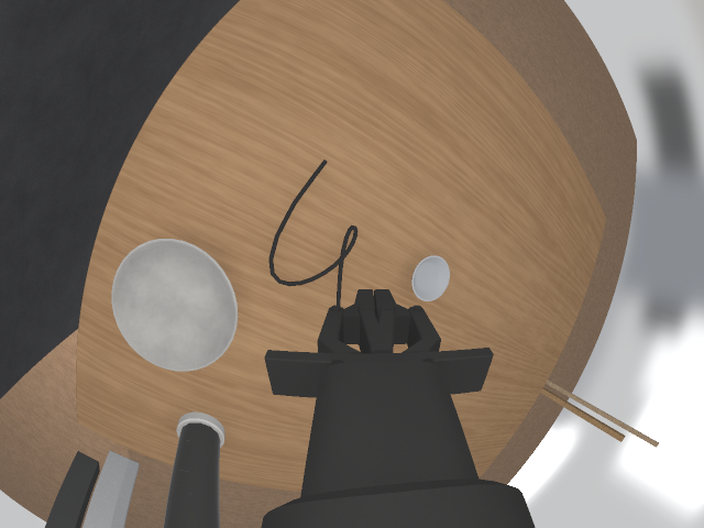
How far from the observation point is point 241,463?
0.421 meters

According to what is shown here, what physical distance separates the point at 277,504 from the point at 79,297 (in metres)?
1.949

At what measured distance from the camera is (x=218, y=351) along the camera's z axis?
333 millimetres

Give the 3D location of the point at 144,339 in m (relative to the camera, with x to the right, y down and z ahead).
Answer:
(-0.297, 0.108, 0.305)

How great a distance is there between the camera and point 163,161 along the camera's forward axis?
300 millimetres

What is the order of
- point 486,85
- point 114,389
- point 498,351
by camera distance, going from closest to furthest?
1. point 114,389
2. point 486,85
3. point 498,351

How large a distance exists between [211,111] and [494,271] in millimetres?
597

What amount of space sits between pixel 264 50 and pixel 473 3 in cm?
211.8

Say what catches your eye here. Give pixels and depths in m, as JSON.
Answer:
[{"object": "bowl", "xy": [174, 305], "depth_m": 0.337}]

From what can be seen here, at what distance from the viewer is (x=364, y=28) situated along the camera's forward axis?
350mm

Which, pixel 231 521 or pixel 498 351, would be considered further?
pixel 231 521

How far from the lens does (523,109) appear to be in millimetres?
498

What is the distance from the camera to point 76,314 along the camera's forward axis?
19.54 inches

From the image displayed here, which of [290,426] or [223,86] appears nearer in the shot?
[223,86]

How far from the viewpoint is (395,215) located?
43.2 cm

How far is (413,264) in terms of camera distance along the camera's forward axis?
18.12 inches

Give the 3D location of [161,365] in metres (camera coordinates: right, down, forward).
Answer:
(-0.264, 0.141, 0.298)

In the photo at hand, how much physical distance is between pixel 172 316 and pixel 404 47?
0.588 metres
